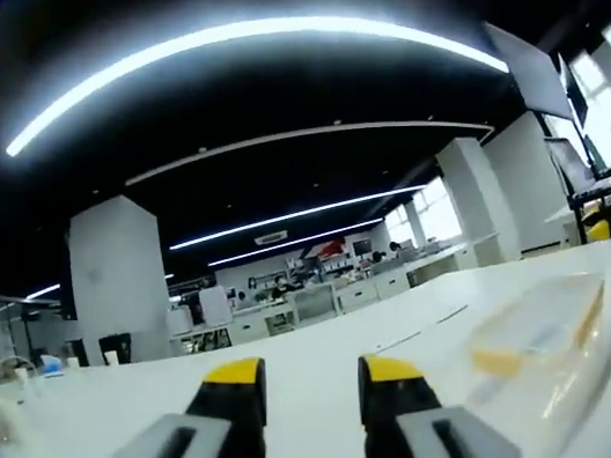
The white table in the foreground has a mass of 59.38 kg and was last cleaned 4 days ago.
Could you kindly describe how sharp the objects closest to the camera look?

Somewhat blurry

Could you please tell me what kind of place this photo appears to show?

A large indoor workspace or lab

Given 41 centimeters, is the white table near (314,362) nearer the camera than that?

no

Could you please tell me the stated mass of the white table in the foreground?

59.38 kg

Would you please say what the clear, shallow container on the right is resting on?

The clear container is resting on the white tabletop.

